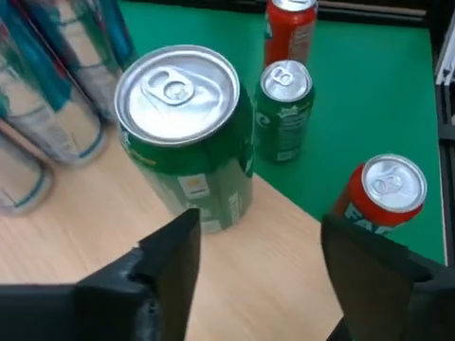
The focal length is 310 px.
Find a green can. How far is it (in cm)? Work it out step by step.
Position in the image: (182, 102)
Endpoints: (138, 166), (251, 106)
Size in pixels = sqrt((251 - 138)**2 + (166 - 106)**2) = 128 px
True size ~ 5.8 cm
Depth = focal length * true size / size in pixels = 310 * 5.8 / 128 = 14.0 cm
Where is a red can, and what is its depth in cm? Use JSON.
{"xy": [382, 199], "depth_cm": 25.9}
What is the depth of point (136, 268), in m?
0.07
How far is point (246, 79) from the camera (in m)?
0.48
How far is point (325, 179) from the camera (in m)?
0.40
